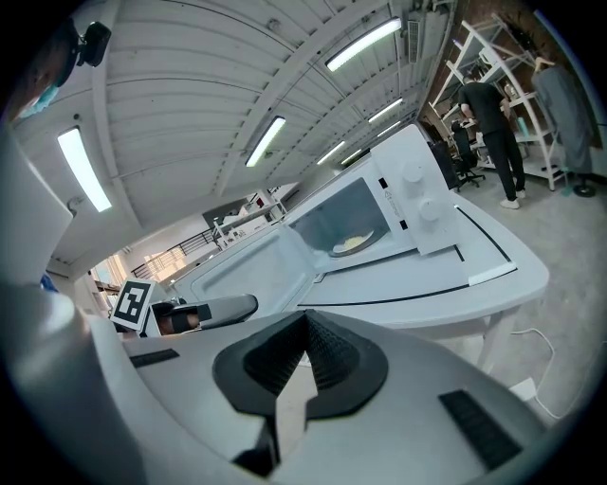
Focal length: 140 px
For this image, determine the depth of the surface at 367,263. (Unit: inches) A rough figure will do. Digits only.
17
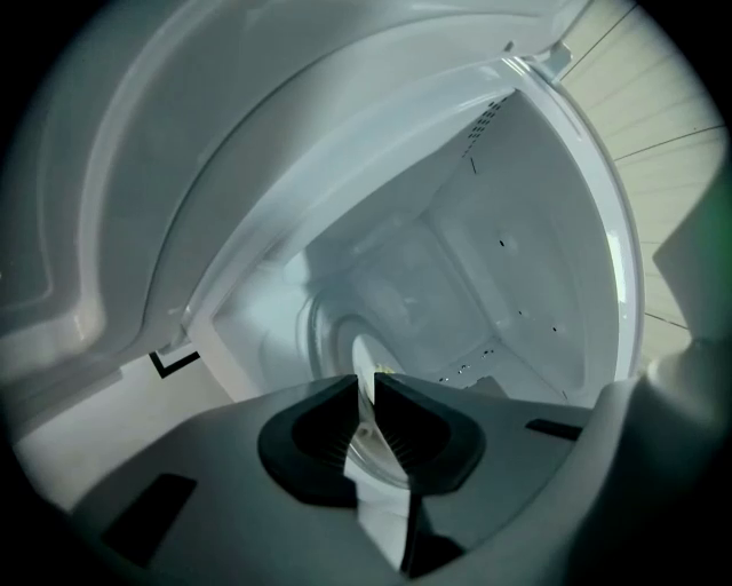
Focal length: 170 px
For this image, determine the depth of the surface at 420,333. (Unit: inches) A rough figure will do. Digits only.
12
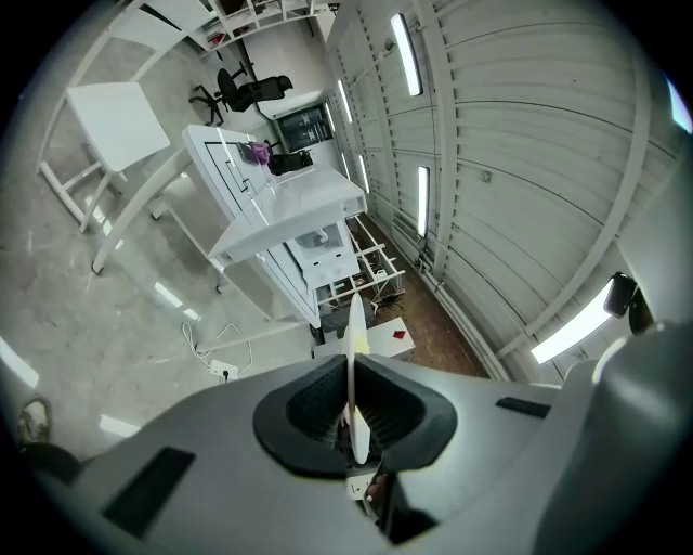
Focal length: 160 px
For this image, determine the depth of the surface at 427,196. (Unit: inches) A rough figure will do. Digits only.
88
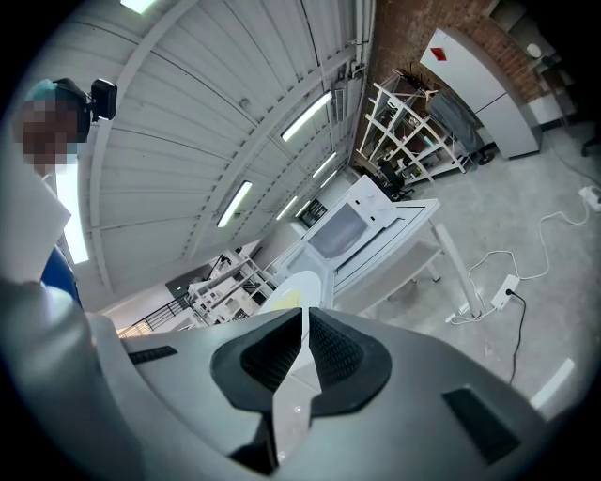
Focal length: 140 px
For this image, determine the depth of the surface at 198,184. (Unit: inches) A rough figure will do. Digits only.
76
